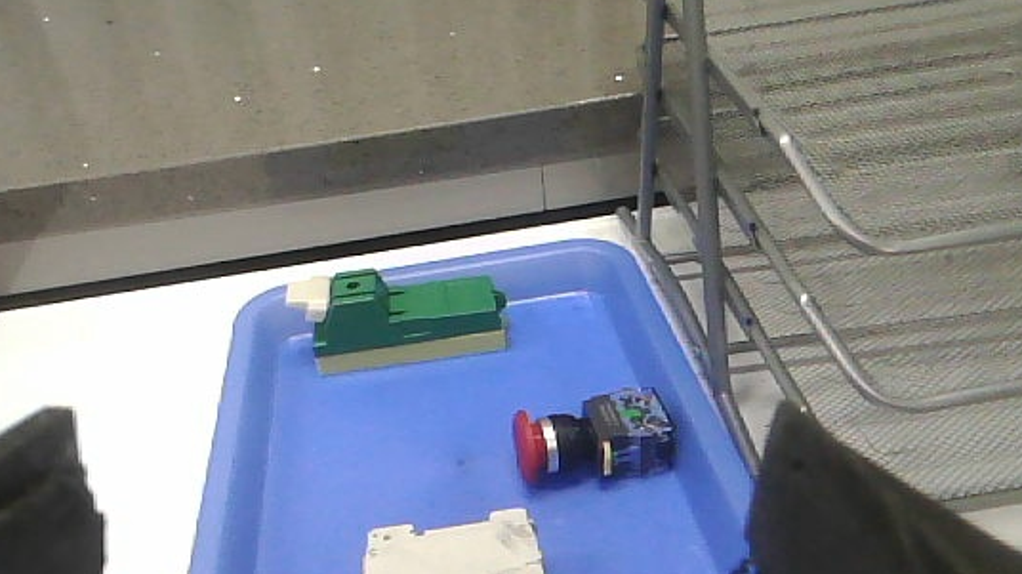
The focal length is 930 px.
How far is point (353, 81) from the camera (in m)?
0.747
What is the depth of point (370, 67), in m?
0.766
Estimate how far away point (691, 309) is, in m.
0.549
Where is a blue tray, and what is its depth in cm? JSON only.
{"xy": [323, 462], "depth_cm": 51.6}
